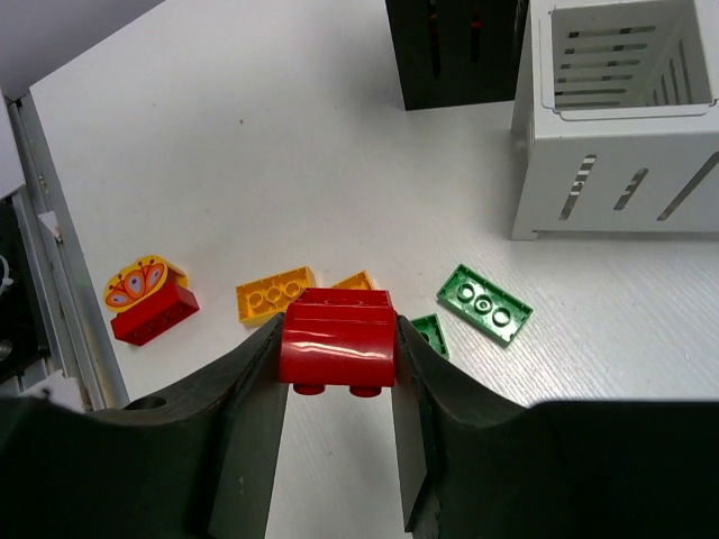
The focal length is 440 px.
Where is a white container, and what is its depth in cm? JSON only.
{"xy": [615, 120], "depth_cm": 22.7}
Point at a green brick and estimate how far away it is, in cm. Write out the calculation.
Pixel: (467, 294)
Edge pixels: (448, 279), (519, 328)
Size in the image = √((519 - 448)² + (328 - 279)²) = 86 px
Real size ≈ 6.4 cm
Depth = focal length · real size / size in the image = 440 · 6.4 / 86 = 32.7 cm
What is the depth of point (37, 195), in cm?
49.4
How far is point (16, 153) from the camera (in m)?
0.503
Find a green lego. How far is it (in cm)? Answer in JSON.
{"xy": [428, 326], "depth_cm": 32.9}
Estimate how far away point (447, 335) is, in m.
0.337
